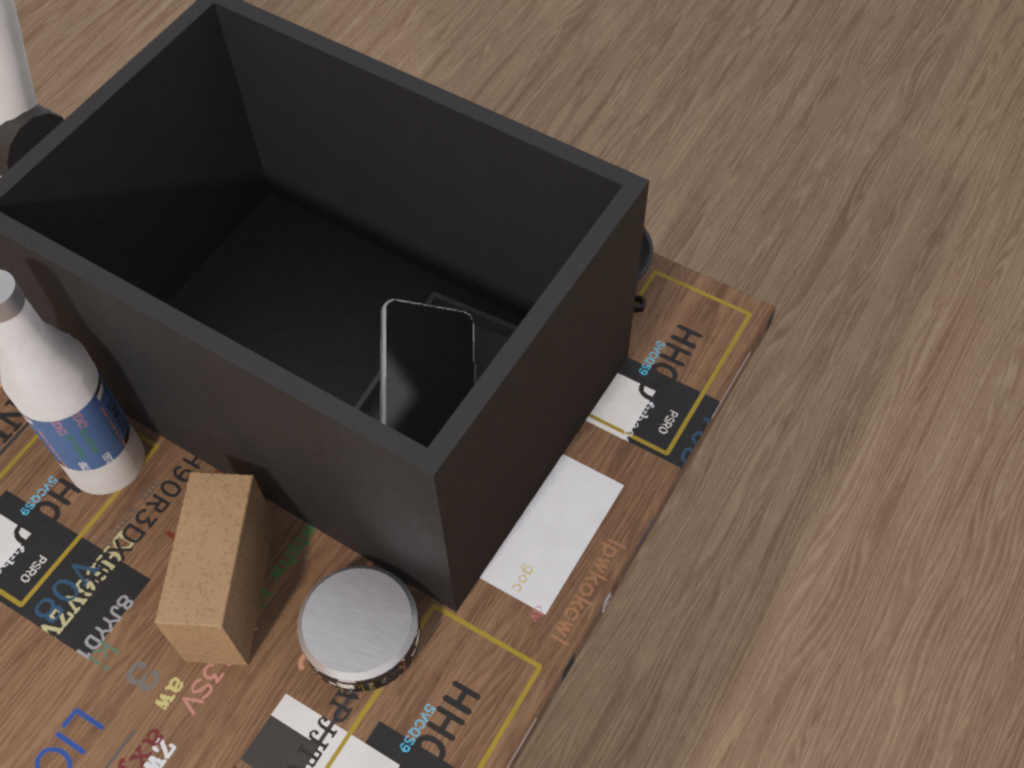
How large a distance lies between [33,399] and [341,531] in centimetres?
23.3

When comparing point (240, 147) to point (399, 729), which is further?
point (240, 147)

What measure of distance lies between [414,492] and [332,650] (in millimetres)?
167

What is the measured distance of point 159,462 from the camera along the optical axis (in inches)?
36.33

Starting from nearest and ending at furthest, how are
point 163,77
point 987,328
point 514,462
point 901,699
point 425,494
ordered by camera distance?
point 425,494 < point 514,462 < point 163,77 < point 901,699 < point 987,328

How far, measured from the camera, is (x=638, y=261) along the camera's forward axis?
33.52 inches

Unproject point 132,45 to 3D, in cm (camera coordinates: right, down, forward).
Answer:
(-78.3, -69.8, 239.2)

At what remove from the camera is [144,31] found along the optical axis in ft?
7.917

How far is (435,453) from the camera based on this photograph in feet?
2.207

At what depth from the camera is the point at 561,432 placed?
88.3cm

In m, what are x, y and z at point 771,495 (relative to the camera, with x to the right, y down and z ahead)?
(0.409, 0.176, 1.827)

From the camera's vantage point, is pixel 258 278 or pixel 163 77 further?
pixel 258 278

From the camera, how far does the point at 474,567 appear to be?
33.04 inches

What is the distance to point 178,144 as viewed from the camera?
91.9 centimetres

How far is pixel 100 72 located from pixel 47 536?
1.710 metres

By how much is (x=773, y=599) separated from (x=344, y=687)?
1063 millimetres

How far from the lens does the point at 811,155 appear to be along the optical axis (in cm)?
219.9
